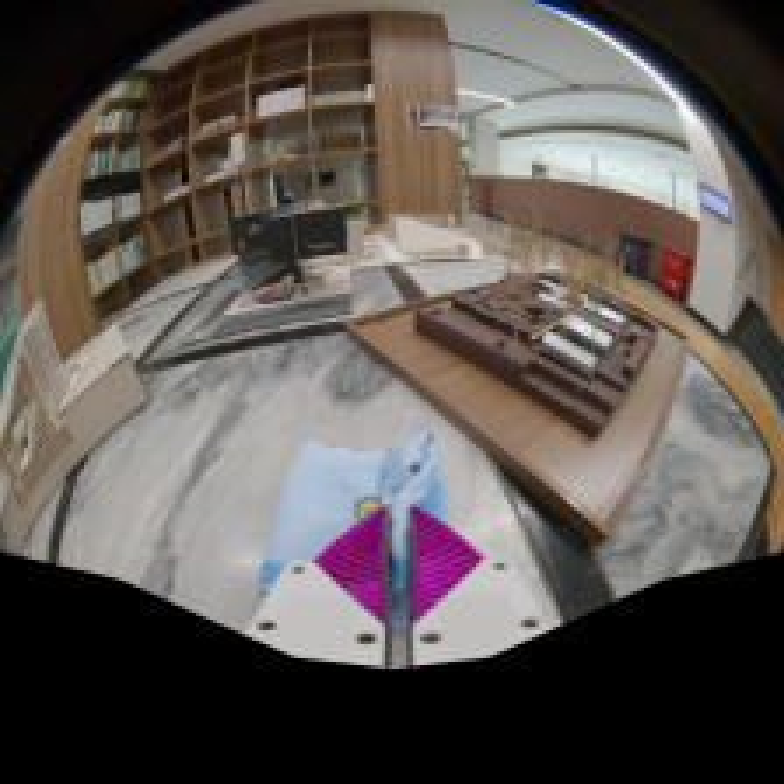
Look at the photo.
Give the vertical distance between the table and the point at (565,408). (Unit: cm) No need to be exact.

Its height is 2 cm.

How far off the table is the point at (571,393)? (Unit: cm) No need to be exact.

Its height is 2 cm.

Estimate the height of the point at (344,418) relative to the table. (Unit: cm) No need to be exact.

Its height is 0 cm.

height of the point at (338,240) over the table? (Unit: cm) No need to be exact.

It's 12 cm up.

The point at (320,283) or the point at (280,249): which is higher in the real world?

It's the point at (280,249).

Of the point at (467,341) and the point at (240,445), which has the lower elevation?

The point at (240,445) is lower.

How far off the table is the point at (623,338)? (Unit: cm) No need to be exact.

Its height is 4 cm.

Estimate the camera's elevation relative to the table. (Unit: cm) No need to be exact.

It's 21 cm up.

